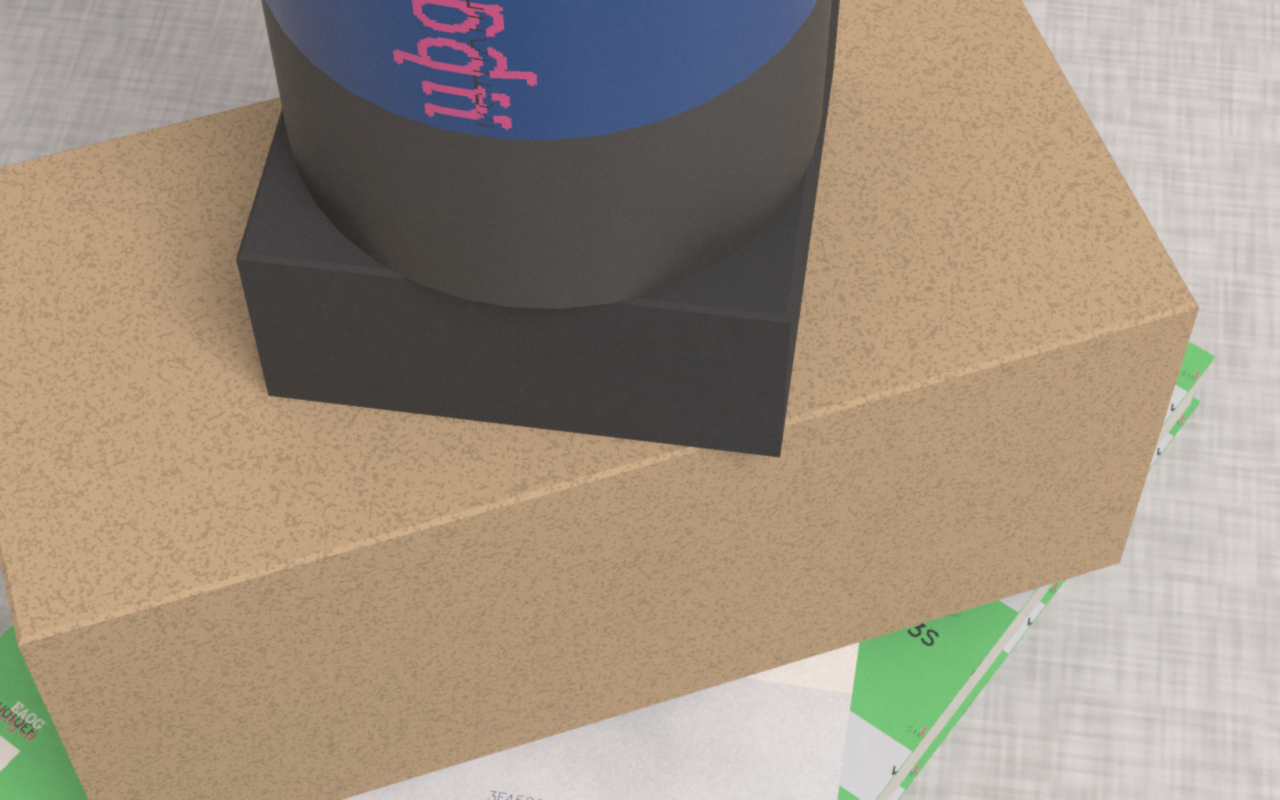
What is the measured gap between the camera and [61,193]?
1.435 feet

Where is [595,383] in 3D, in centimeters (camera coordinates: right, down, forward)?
(-0.7, -0.3, 39.3)

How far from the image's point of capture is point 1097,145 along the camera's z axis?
442 millimetres

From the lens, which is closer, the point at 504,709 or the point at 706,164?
the point at 706,164

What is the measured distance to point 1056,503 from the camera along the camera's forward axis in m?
0.464

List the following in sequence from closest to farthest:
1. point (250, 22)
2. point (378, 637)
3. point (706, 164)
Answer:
point (706, 164) → point (378, 637) → point (250, 22)

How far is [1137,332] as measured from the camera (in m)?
0.422

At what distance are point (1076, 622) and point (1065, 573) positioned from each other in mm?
38

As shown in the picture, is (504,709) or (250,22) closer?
(504,709)

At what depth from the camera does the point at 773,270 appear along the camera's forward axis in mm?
377

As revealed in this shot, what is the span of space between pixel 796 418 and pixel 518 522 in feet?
0.164

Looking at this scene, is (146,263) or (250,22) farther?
(250,22)

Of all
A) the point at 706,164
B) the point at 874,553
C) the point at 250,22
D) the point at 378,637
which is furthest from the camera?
the point at 250,22

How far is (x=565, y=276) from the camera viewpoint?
36.6 centimetres

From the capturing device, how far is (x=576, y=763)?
0.471m

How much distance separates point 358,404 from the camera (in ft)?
1.342

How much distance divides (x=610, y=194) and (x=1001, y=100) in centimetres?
12.3

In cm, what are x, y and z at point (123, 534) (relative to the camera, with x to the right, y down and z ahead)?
(-8.5, 2.2, 39.7)

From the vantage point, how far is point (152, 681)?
408mm

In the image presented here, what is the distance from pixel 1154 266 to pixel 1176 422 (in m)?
0.133

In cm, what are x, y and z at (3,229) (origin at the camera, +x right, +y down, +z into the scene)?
(-11.4, -3.0, 43.3)

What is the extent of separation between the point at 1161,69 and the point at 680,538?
0.817 feet

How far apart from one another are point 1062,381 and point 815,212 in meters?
0.053
